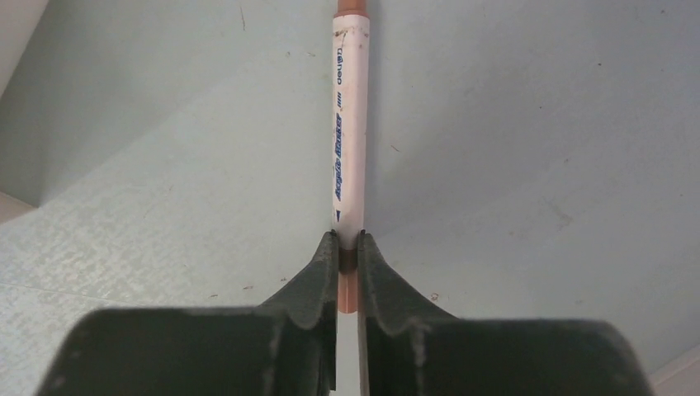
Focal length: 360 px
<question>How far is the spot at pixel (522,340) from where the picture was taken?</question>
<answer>I'd estimate 3.2cm.</answer>
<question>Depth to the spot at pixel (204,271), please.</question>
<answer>14.5cm, roughly.</answer>
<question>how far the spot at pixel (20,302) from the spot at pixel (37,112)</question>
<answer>7.5cm or so.</answer>
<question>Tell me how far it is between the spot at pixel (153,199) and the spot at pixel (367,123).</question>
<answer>My estimate is 8.7cm.</answer>
